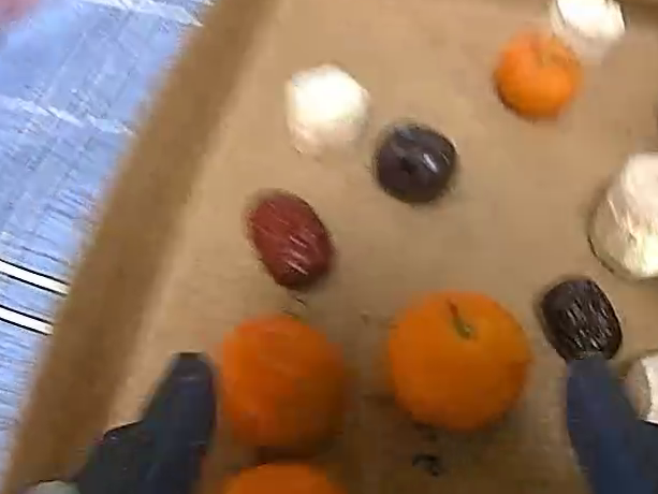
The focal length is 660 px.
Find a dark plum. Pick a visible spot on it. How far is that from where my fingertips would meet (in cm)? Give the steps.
Where the fingertips would meet: at (390, 360), depth ≈ 13.1 cm
Dark plum: at (414, 162), depth ≈ 20.1 cm
Forward = object depth − fingertip depth = 20.1 − 13.1 = 7.0 cm
Right of the fingertips ≈ 0.7 cm
Down from the fingertips ≈ -4.3 cm
Distance = √(forward² + right² + down²) = √(7.0² + 0.7² + (-4.3)²) = 8.2 cm
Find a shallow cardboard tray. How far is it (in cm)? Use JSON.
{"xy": [139, 219], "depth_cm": 18.4}
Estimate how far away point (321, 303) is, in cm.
18.9
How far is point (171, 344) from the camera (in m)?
0.180
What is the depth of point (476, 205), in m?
0.215
